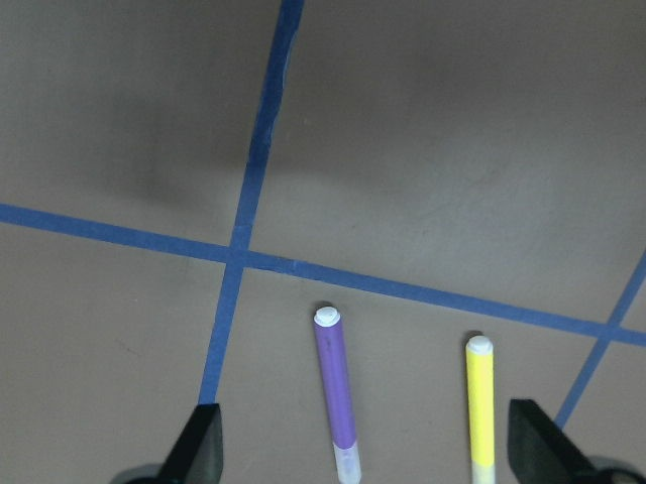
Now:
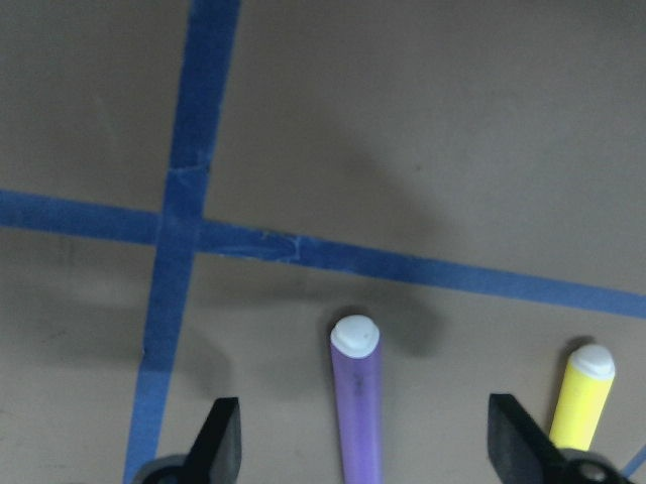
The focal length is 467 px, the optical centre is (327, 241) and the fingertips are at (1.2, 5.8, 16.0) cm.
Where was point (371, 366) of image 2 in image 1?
[336, 334]
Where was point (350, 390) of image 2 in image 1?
[325, 347]
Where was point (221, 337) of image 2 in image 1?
[255, 314]
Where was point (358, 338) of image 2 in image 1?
[327, 316]
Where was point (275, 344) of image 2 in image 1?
[286, 320]
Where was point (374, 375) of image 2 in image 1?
[338, 339]
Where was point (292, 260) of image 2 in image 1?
[292, 273]
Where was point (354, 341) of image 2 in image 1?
[325, 318]
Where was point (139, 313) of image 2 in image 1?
[215, 299]
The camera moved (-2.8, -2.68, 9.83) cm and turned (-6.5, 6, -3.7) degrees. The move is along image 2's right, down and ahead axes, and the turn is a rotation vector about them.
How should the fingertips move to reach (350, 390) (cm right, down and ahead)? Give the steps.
Same point in image 1: (325, 347)
Lens distortion: small
With the camera's turn undone = (325, 347) rotated by (6.5, -6, 3.7) degrees = (271, 291)
Disparity in y = 291 − 390 = -99 px
Pixels from centre = 291 − 241 = 50 px
Depth = (focal length × move down − pixels from centre × move ahead) ÷ disparity = (467 × (-2.68) − 50 × 9.83) ÷ (-99) = (-1251.56 − 491.5) ÷ (-99) = -1743.06 ÷ (-99) = 17.6 cm
Right of the camera = (x − centre x) × depth ÷ focal length = (350 − 327) × 17.6 ÷ 467 = 0.9 cm
Down from the camera = (y − centre y) × depth ÷ focal length = (390 − 241) × 17.6 ÷ 467 = 5.6 cm
Offset = (right, down, depth) − fingertips = (0.9, 5.6, 17.6) − (1.2, 5.8, 16.0) = (-0.3, -0.2, 1.6) cm
Between the fingers? no
